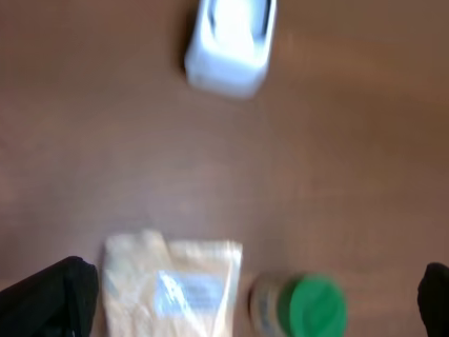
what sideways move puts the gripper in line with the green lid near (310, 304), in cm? It comes to 5.1 centimeters to the right.
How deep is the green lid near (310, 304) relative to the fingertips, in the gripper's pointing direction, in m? 0.147 meters forward.
